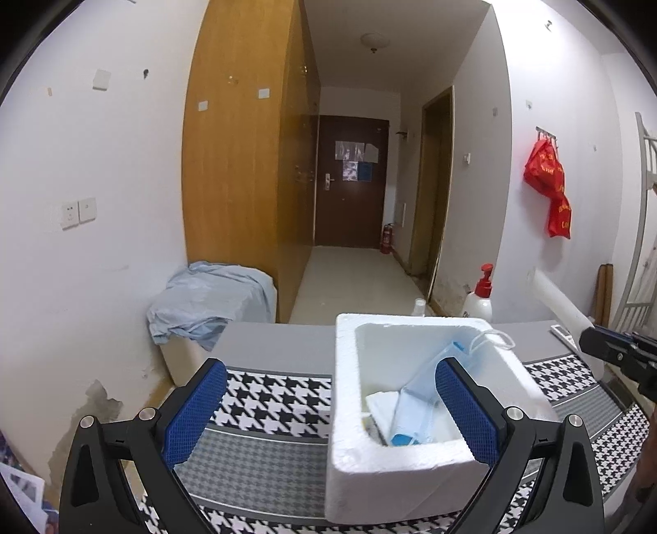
**How far from the spot at (242,429) is the blue cloth near (210,304)? [m]**
0.892 m

**Which is further into the scene, the blue cloth near (210,304) or the spot at (242,429)?**
The blue cloth near (210,304)

**Which is nearer to the camera, would you say: the white foam box near (349,415) or the blue face mask near (415,407)?**
The white foam box

**i need the depth for the spot at (533,227)
[m]**
1.139 m

**Find the depth of the spot at (303,202). [m]**
2.362 m

**Compared with the spot at (126,209), is the spot at (250,442) closer to the camera?**
Yes

**Is distance camera to the spot at (178,314) smaller than 0.5 m?**
No

**How far do you reckon the white foam box near (349,415) is from the blue face mask near (415,407)? [m]**
0.145 m

